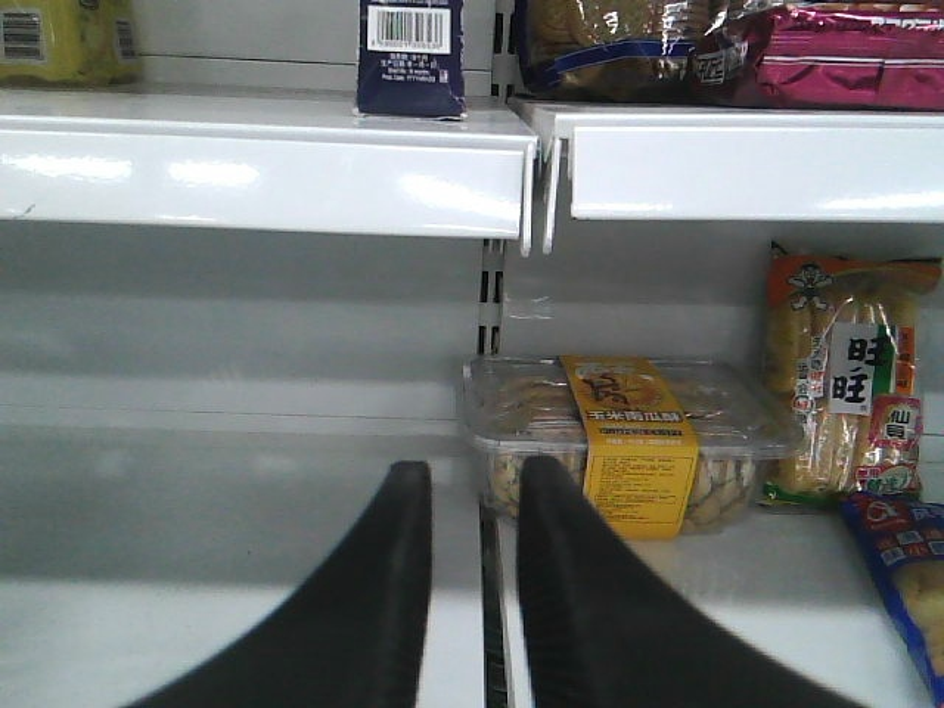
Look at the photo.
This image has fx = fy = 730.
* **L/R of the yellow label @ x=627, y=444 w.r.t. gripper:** right
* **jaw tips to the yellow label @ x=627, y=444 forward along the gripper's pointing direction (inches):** 13
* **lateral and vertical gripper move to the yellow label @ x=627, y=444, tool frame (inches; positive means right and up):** [4, -7]
